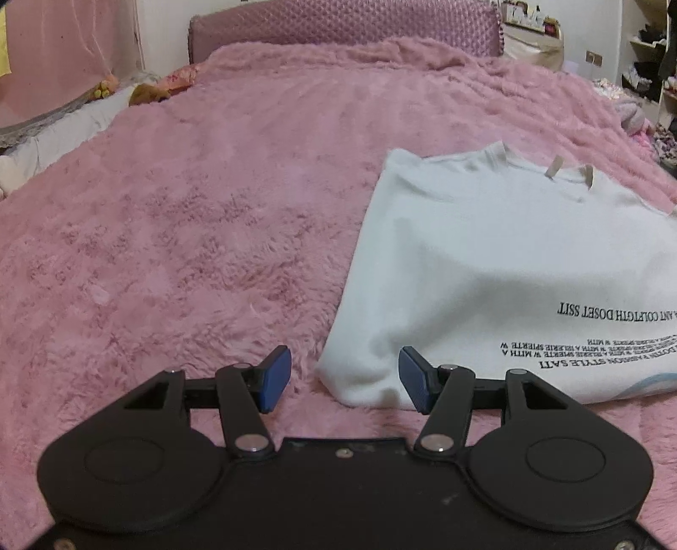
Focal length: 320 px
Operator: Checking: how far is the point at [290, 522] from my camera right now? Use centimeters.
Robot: 4.1 cm
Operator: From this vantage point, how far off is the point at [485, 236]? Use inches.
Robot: 9.2 in
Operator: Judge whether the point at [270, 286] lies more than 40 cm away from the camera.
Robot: No
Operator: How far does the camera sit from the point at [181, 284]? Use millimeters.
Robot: 224 mm
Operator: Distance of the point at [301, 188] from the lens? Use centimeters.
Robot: 32.0 cm
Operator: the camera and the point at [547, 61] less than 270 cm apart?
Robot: Yes
